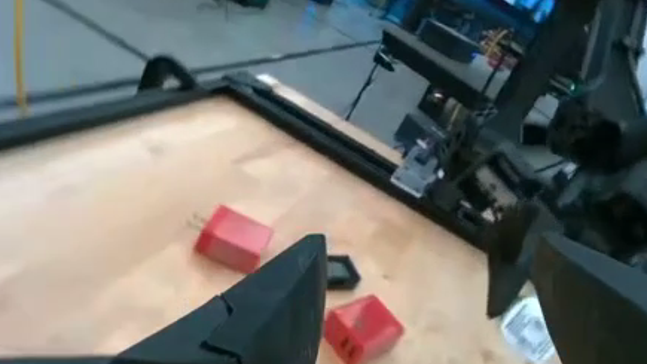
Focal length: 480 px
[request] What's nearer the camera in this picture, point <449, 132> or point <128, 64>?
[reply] Point <449, 132>
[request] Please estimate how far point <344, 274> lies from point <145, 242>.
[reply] ~17.9 centimetres
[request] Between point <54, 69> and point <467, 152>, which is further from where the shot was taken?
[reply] Point <54, 69>
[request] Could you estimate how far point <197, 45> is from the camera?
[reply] ~333.5 centimetres
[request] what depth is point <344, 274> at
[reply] ~47.0 centimetres
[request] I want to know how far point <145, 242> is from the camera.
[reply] ~41.7 centimetres
